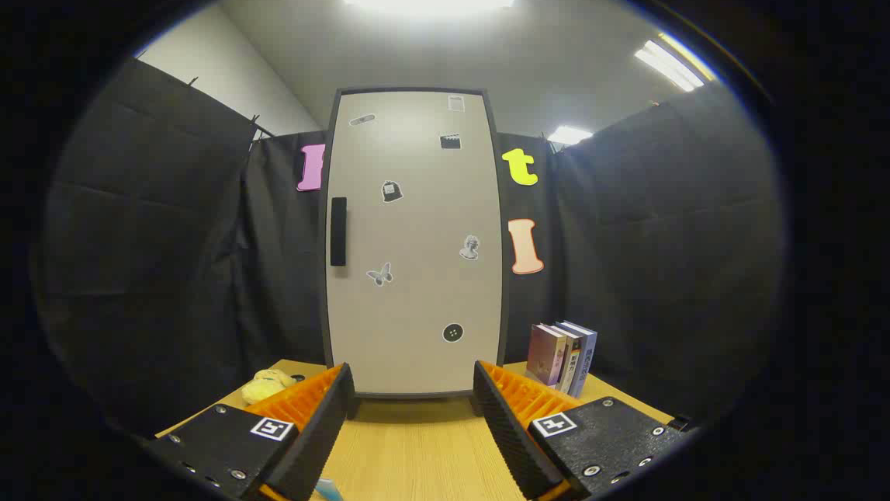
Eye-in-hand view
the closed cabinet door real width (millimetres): 333
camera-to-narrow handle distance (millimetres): 441
